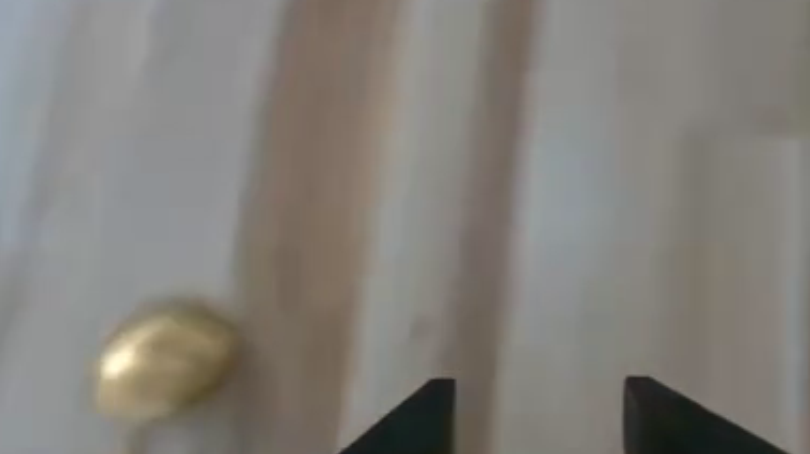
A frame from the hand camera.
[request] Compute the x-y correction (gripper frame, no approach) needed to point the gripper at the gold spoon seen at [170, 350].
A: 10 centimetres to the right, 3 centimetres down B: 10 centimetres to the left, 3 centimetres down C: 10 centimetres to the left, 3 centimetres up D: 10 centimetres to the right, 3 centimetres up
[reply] B
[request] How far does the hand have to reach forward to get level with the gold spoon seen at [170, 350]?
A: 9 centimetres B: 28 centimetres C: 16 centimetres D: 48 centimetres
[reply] A
